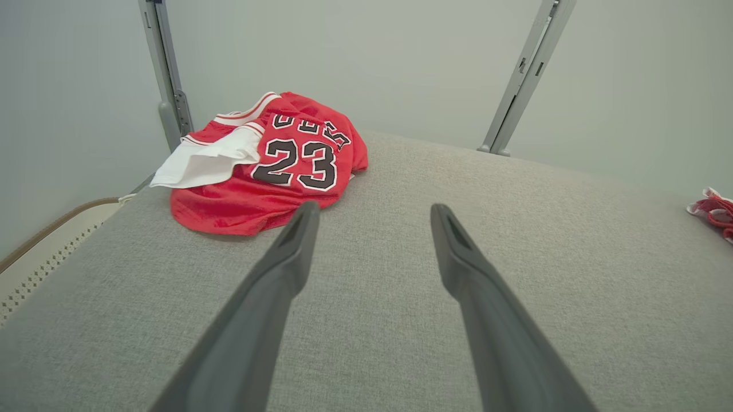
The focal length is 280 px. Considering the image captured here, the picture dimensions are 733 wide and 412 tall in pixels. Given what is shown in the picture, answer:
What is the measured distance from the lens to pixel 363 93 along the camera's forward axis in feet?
2.687

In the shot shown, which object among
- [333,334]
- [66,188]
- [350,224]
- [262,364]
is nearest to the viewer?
[262,364]

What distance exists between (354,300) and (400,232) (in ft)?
0.309

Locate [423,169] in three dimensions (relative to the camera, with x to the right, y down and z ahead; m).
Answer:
(0.086, -0.042, 0.421)

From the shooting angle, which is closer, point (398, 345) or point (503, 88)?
point (398, 345)

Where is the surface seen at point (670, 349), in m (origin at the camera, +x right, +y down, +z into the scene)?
(0.287, 0.145, 0.243)

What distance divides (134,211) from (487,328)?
1.199 ft

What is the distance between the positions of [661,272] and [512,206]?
184 mm

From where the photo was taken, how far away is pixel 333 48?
75.7 centimetres

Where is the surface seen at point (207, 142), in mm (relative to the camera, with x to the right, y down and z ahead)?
(-226, -78, 391)

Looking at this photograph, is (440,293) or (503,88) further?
(503,88)

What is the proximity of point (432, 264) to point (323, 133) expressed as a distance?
8.30 inches

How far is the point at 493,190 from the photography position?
40.1cm

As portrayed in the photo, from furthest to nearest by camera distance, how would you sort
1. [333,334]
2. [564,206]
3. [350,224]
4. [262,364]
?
[564,206]
[350,224]
[333,334]
[262,364]

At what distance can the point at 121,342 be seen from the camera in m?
0.193

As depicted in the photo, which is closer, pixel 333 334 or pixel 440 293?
pixel 333 334

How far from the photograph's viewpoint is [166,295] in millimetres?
222

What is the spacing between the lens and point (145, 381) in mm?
178

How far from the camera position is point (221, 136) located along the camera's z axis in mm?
408

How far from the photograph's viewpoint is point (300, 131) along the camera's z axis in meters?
0.353

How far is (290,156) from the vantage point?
33.9cm

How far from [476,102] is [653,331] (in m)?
0.684

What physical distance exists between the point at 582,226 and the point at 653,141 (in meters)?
0.760
